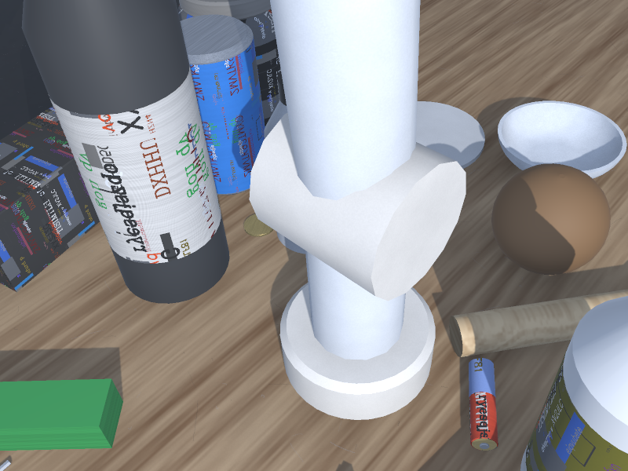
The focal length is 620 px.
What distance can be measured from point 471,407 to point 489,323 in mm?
50

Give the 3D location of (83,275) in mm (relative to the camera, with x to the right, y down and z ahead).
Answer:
(-163, 28, 438)

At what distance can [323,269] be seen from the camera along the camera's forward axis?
11.52 inches

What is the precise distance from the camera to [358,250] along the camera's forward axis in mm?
250

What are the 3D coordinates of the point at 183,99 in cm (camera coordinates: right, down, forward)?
(-7.0, -7.3, 33.1)

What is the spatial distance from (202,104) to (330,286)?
0.193m

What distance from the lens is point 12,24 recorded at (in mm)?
2395

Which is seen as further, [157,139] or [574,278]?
[574,278]

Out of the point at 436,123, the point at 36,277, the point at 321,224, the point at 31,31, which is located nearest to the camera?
the point at 321,224

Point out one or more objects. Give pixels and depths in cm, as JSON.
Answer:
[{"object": "ball", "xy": [551, 219], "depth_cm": 36.9}, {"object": "coin", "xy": [256, 227], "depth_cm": 46.1}, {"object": "can", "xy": [226, 96], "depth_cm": 42.6}, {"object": "bowl", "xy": [561, 136], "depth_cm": 51.5}]

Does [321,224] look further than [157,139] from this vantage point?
No

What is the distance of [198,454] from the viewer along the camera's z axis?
33.9 cm

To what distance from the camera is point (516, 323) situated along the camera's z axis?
14.18 inches

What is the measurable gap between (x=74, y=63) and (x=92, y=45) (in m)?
0.013

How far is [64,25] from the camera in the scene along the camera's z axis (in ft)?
0.921

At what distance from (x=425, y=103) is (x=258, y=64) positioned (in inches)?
6.47

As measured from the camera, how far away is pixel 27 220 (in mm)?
416

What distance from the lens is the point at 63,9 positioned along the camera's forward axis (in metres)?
0.278
